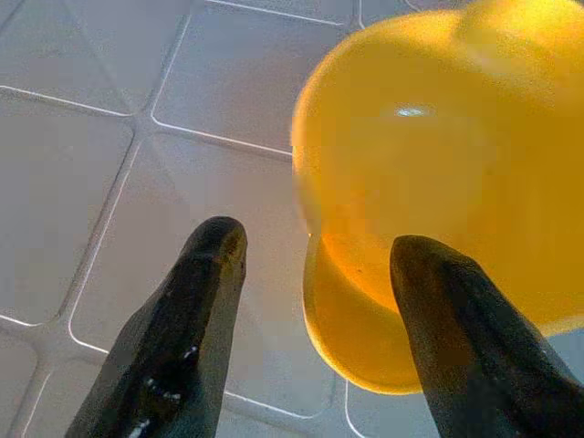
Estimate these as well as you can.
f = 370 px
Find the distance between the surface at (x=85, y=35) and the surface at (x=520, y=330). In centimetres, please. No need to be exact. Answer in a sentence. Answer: The vector from the surface at (x=85, y=35) to the surface at (x=520, y=330) has a length of 27 centimetres.
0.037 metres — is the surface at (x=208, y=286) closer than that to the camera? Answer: no
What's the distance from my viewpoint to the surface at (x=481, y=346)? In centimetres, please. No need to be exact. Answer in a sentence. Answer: In this image, the depth of the surface at (x=481, y=346) is roughly 6 centimetres.
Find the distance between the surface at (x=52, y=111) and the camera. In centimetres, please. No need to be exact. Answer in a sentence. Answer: The distance between the lens and the surface at (x=52, y=111) is 20 centimetres.
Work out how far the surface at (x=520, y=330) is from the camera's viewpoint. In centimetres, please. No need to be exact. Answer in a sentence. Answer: Measured from the camera, the surface at (x=520, y=330) is 6 centimetres away.
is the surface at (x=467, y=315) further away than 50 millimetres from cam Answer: yes
